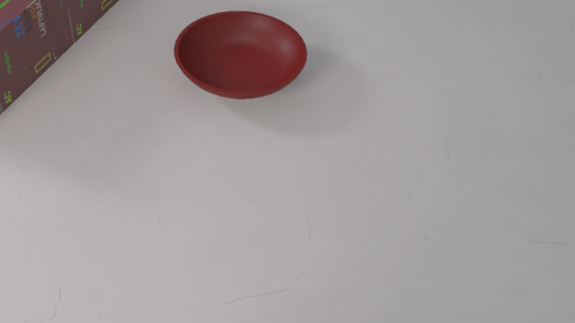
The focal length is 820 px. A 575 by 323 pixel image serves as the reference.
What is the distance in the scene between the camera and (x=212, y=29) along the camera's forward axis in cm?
62.0

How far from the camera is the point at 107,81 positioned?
0.59 m

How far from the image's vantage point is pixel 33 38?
1.859 ft

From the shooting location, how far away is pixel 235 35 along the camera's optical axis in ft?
2.05

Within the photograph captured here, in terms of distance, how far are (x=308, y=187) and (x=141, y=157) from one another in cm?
11.2

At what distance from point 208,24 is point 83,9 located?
9.4cm

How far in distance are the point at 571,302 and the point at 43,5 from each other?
1.293ft

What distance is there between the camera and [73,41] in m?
0.62

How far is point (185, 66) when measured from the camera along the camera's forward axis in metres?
0.59

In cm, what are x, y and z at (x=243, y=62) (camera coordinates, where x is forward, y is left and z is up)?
(61.0, 3.3, 7.4)

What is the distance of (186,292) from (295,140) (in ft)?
0.47

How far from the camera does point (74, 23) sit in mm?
609

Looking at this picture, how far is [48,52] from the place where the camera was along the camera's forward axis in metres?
0.59

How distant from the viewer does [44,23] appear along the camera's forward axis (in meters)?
0.57

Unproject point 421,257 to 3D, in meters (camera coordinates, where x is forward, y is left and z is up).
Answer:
(0.497, -0.082, -0.059)

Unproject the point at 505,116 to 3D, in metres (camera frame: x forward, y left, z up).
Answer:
(0.592, -0.158, 0.032)
